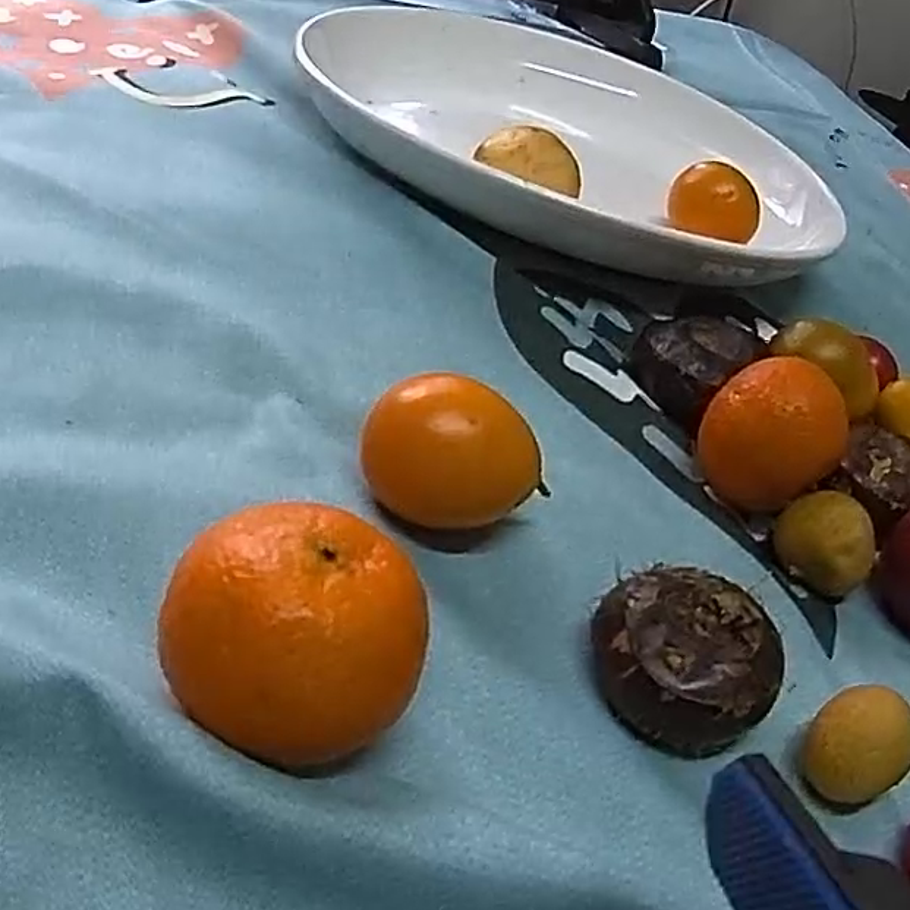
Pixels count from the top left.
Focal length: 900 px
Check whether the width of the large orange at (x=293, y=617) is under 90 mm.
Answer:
Yep.
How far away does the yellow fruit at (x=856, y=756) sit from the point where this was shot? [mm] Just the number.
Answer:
160
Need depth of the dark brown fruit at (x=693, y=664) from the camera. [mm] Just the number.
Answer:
168
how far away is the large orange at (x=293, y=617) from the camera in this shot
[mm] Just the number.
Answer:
136
